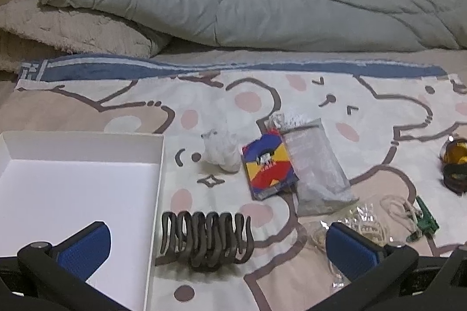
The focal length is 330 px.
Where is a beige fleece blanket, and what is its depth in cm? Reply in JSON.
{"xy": [57, 35], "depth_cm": 60.8}
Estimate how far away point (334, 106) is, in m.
0.55
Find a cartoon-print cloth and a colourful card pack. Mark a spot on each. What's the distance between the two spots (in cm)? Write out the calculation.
Cartoon-print cloth: at (371, 101), depth ≈ 55.0 cm
Colourful card pack: at (269, 164), depth ≈ 42.8 cm
Offset in the image plane ≈ 24.0 cm
Depth offset = 55.0 - 42.8 = 12.2 cm
Distance = sqrt(offset in the image plane^2 + depth offset^2) = sqrt(24.0^2 + 12.2^2) = 26.9 cm
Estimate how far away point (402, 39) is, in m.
0.72
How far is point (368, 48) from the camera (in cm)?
73.0
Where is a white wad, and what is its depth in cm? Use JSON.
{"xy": [221, 148], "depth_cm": 44.0}
